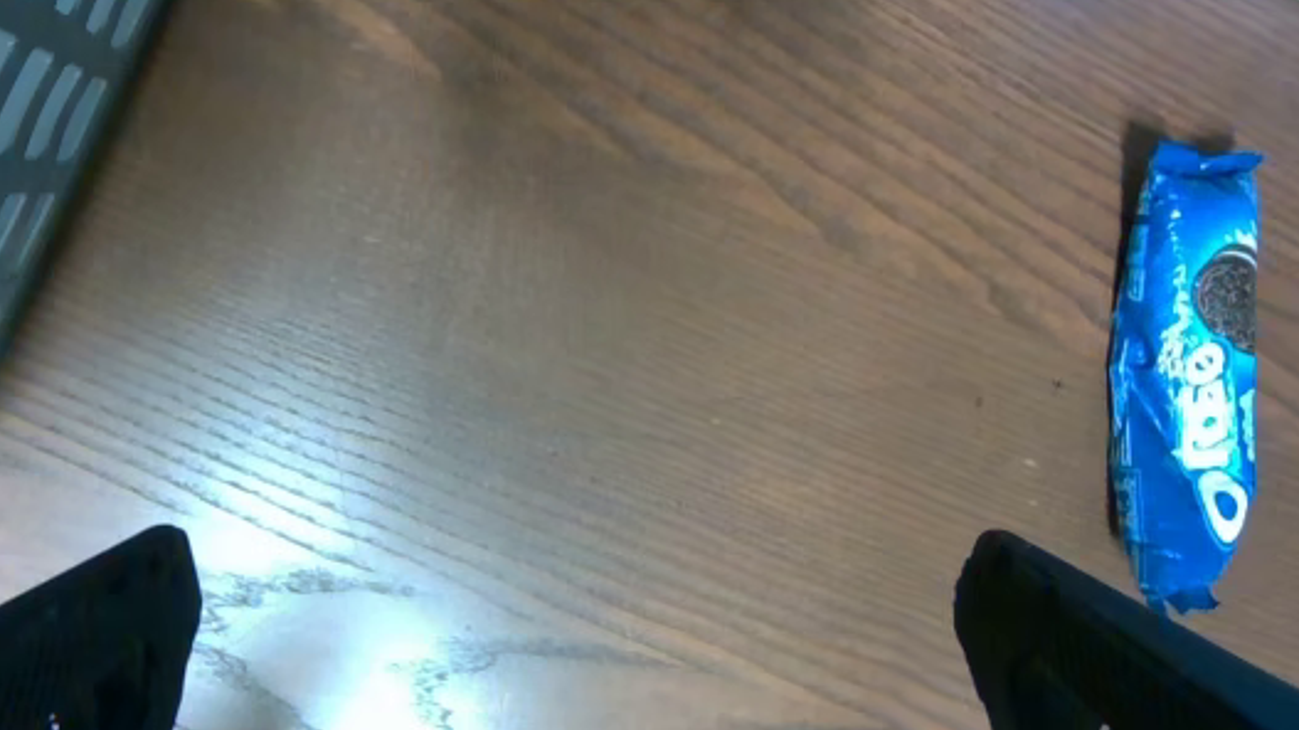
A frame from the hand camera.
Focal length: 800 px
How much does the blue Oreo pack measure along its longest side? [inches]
7.9
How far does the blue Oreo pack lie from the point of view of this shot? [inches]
13.0
